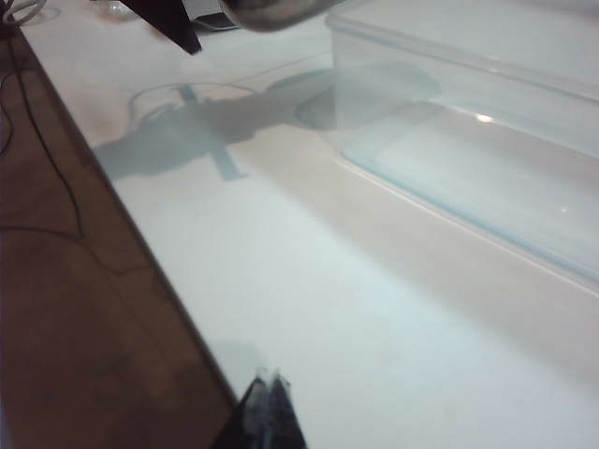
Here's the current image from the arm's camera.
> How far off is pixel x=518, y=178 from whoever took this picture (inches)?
Roughly 12.1 inches.
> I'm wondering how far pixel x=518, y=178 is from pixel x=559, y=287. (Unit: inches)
Roughly 4.0 inches.
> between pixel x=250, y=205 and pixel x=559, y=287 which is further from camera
Pixel x=250, y=205.
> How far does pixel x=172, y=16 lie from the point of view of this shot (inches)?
Roughly 13.2 inches.
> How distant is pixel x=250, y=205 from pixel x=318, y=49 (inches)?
Roughly 11.4 inches.
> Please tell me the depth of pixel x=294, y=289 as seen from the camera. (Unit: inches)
Roughly 9.7 inches.
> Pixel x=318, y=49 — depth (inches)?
Roughly 20.2 inches.
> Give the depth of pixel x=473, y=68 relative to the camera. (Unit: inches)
Roughly 8.8 inches.
